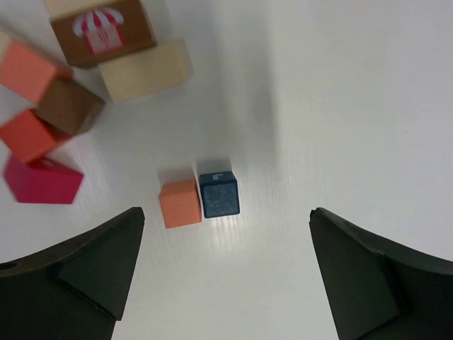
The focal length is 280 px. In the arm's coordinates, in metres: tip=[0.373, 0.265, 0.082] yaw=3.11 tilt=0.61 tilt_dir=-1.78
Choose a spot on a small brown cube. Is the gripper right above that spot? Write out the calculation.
Small brown cube: pixel (69, 108)
Where the gripper would land: (215, 175)
Offset right in the image ≈ -0.101 m
Offset up in the image ≈ 0.054 m
Image right, in the arm's axes = (cos(yaw), sin(yaw)) = (cos(3.11), sin(3.11)) = (-1.000, 0.032)
Image up, in the arm's axes = (-sin(yaw), cos(yaw)) = (-0.032, -1.000)
Move = offset right × image right + offset up × image up = -0.101 × (-1.000, 0.032) + 0.054 × (-0.032, -1.000) = (0.099, -0.057) m
Goal = tip + move = (0.373, 0.265) + (0.099, -0.057) = (0.472, 0.208) m
Distance to move = √(0.099² + (-0.057)²) = 0.114 m
Lined up (within 0.02 m)? 0.114 ≥ 0.02, so no
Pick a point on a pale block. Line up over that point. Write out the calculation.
Pale block: pixel (134, 76)
Where the gripper would land: (215, 175)
Offset right in the image ≈ -0.057 m
Offset up in the image ≈ 0.076 m
Image right, in the arm's axes = (cos(yaw), sin(yaw)) = (cos(3.11), sin(3.11)) = (-1.000, 0.032)
Image up, in the arm's axes = (-sin(yaw), cos(yaw)) = (-0.032, -1.000)
Move = offset right × image right + offset up × image up = -0.057 × (-1.000, 0.032) + 0.076 × (-0.032, -1.000) = (0.055, -0.078) m
Goal = tip + move = (0.373, 0.265) + (0.055, -0.078) = (0.428, 0.187) m
Distance to move = √(0.055² + (-0.078)²) = 0.095 m
Lined up before moving (within 0.02 m)? 0.095 ≥ 0.02, so no
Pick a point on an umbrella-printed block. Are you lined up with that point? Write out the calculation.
Umbrella-printed block: pixel (98, 35)
Where the gripper would land: (215, 175)
Offset right in the image ≈ -0.076 m
Offset up in the image ≈ 0.101 m
Image right, in the arm's axes = (cos(yaw), sin(yaw)) = (cos(3.11), sin(3.11)) = (-1.000, 0.032)
Image up, in the arm's axes = (-sin(yaw), cos(yaw)) = (-0.032, -1.000)
Move = offset right × image right + offset up × image up = -0.076 × (-1.000, 0.032) + 0.101 × (-0.032, -1.000) = (0.073, -0.103) m
Goal = tip + move = (0.373, 0.265) + (0.073, -0.103) = (0.446, 0.162) m
Distance to move = √(0.073² + (-0.103)²) = 0.126 m
Lined up (within 0.02 m)? 0.126 ≥ 0.02, so no
